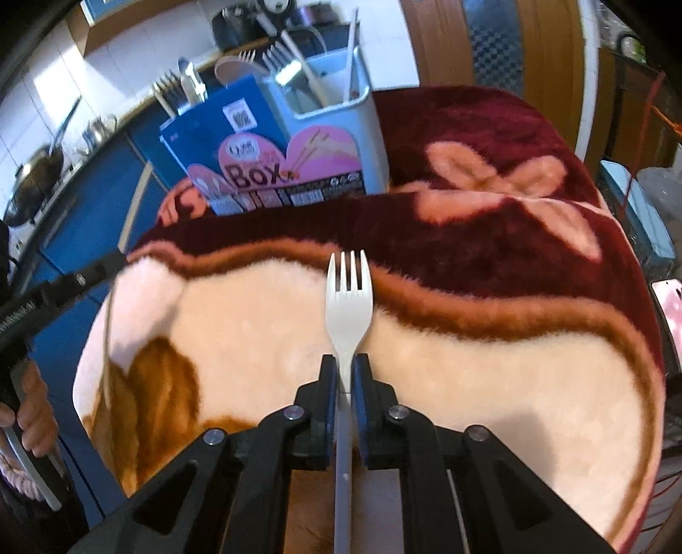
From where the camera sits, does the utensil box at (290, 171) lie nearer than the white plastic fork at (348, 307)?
nope

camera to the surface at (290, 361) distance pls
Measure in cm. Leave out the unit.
13.7

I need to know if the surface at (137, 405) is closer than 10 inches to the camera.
yep

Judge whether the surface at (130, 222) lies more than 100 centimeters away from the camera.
nope

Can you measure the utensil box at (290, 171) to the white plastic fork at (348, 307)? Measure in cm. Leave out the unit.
11.5

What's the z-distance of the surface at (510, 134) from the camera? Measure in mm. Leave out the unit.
193

